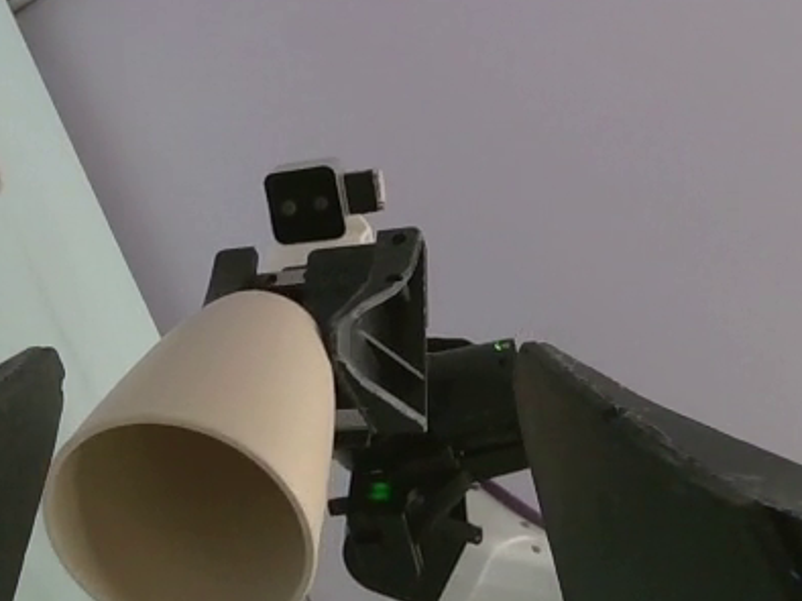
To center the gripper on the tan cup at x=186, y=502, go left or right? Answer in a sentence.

The lateral correction needed for the tan cup at x=186, y=502 is to the left.

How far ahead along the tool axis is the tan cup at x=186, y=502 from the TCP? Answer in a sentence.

Along the gripper's pointing direction, the tan cup at x=186, y=502 lies ahead of the fingertips by 0.03 m.

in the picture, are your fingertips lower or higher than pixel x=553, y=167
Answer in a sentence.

The fingertips are lower in the picture.

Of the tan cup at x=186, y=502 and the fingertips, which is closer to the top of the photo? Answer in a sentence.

The fingertips are closer to the top edge than the tan cup at x=186, y=502.

